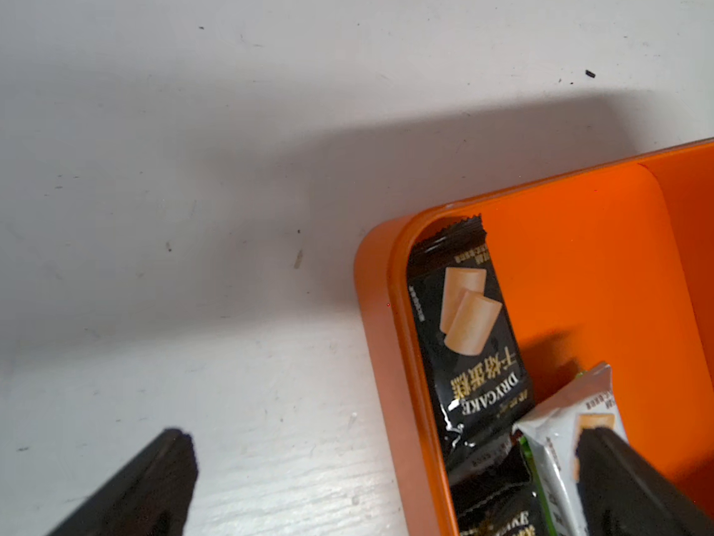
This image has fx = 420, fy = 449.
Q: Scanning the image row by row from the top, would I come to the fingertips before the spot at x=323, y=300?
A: No.
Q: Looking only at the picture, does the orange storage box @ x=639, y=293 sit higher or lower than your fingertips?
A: Higher.
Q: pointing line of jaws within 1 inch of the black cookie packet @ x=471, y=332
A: No.
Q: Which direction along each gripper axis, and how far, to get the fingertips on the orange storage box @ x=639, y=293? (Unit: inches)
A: 5.3 inches to the right / 2.1 inches down / 4.7 inches forward.
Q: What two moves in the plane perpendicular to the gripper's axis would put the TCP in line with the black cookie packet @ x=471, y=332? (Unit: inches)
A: 1.3 inches to the right / 1.0 inches down.
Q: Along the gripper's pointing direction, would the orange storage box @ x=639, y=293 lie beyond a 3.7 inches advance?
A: Yes.
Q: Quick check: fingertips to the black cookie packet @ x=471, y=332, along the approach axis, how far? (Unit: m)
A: Roughly 0.063 metres.
